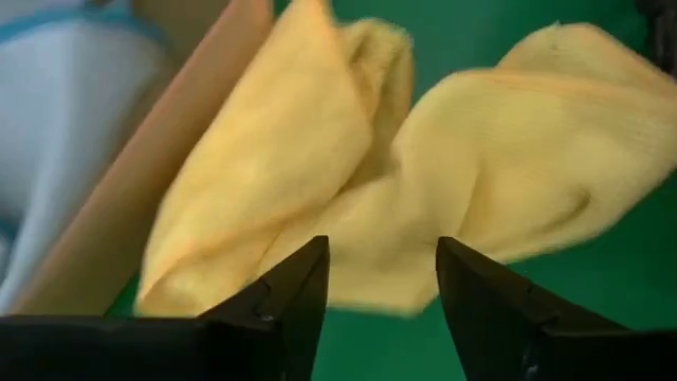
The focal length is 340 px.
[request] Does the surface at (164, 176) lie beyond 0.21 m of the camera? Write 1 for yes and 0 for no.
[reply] 0
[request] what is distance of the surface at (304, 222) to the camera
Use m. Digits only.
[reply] 0.126
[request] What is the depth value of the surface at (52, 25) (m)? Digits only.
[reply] 0.116
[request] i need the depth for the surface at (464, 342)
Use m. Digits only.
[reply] 0.083
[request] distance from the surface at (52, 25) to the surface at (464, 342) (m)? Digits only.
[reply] 0.163
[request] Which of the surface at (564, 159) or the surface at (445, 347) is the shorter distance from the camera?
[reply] surface at (564, 159)
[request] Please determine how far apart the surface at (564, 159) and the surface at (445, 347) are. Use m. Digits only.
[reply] 0.101
